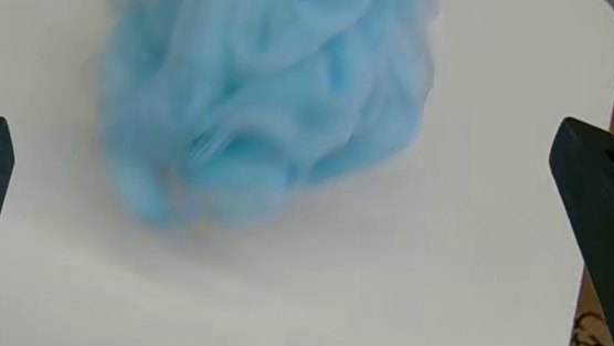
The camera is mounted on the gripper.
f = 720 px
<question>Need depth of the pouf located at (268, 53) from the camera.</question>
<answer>About 0.273 m.</answer>
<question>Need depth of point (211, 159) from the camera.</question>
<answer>About 0.287 m.</answer>
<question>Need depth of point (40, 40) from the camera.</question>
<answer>About 0.387 m.</answer>
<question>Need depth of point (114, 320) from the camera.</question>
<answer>About 0.356 m.</answer>
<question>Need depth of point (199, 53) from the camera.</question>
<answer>About 0.267 m.</answer>
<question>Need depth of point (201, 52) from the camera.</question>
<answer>About 0.266 m.</answer>
